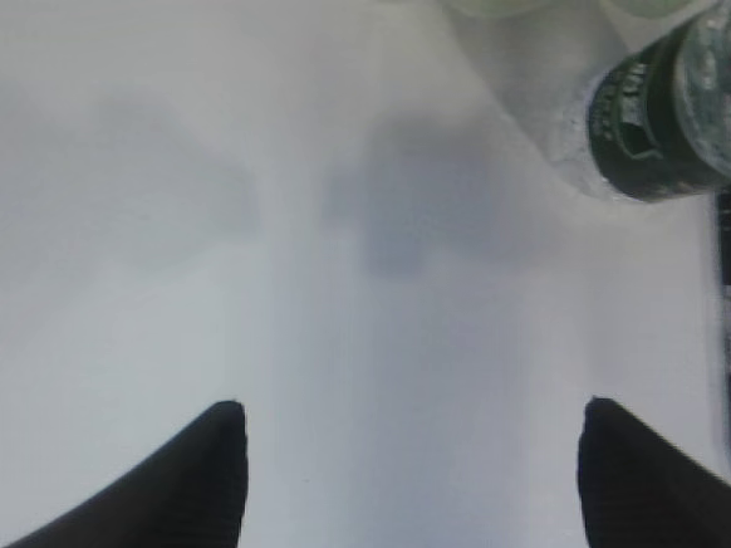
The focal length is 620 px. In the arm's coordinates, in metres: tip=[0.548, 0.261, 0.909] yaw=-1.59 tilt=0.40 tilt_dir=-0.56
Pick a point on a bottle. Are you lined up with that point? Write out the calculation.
Bottle: at (698, 113)
Going straight down, the gripper lands at: (340, 350)
Gap right in the image ≈ 0.092 m
Gap up in the image ≈ 0.079 m
Image right, in the arm's axes = (cos(yaw), sin(yaw)) = (cos(-1.59), sin(-1.59)) = (-0.019, -1.000)
Image up, in the arm's axes = (-sin(yaw), cos(yaw)) = (1.000, -0.019)
Move = gap right * image right + gap up * image up = 0.092 * (-0.019, -1.000) + 0.079 * (1.000, -0.019) = (0.077, -0.094) m
Target = tip + move = (0.548, 0.261) + (0.077, -0.094) = (0.625, 0.167) m
Distance to move = sqrt(0.077^2 + (-0.094)^2) = 0.122 m
Lined up (within 0.02 m)? 0.122 >= 0.02, so no
